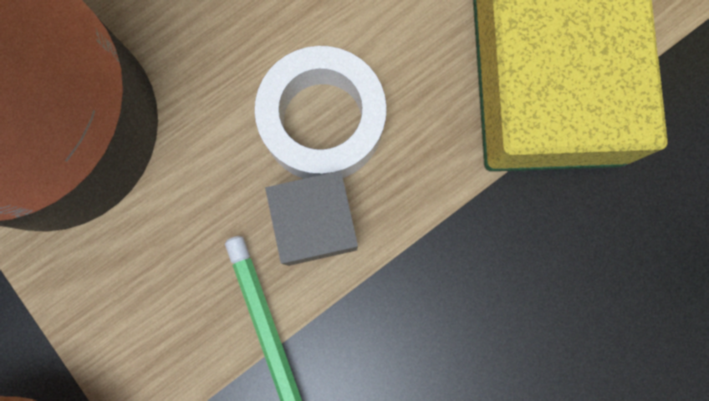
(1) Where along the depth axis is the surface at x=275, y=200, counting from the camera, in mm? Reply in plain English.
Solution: The distance from the camera to the surface at x=275, y=200 is 219 mm.
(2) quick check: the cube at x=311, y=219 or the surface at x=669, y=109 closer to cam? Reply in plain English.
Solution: Of the cube at x=311, y=219 and the surface at x=669, y=109, the lower depth value goes to the cube at x=311, y=219.
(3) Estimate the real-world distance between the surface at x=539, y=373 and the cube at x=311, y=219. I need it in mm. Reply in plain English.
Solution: The vector from the surface at x=539, y=373 to the cube at x=311, y=219 has a length of 110 mm.
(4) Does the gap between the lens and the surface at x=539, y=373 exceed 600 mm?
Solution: No.
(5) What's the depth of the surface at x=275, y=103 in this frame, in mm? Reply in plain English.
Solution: As far as I can tell, the surface at x=275, y=103 is 233 mm from the camera.
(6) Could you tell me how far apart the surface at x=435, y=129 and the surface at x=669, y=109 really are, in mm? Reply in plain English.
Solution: As the crow flies, the surface at x=435, y=129 to the surface at x=669, y=109 is 99 mm.
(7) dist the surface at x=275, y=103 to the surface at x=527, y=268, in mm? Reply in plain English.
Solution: Between the surface at x=275, y=103 and the surface at x=527, y=268, the distance is 119 mm.
